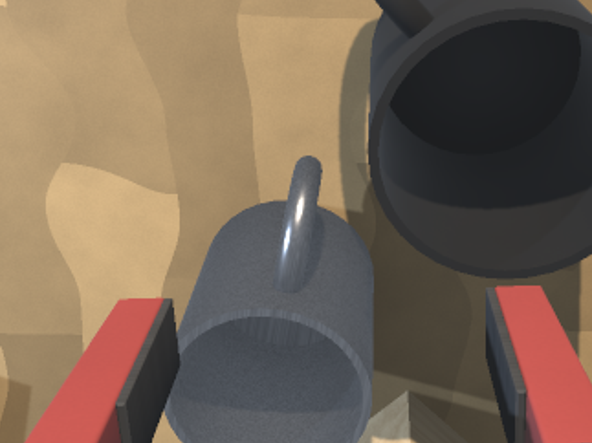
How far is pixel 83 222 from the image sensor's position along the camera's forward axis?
0.360 metres

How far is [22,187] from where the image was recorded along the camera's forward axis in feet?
1.166

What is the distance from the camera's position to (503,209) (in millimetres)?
283

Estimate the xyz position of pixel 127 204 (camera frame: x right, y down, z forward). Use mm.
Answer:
(-68, -8, 355)

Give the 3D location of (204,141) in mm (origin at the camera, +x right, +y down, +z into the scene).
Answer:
(-36, -32, 339)

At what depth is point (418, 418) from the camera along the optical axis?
0.376 metres

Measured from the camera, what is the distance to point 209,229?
0.357m

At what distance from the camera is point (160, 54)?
0.324 m

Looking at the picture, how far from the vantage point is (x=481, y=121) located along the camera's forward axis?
0.320 meters

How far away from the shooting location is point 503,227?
272mm
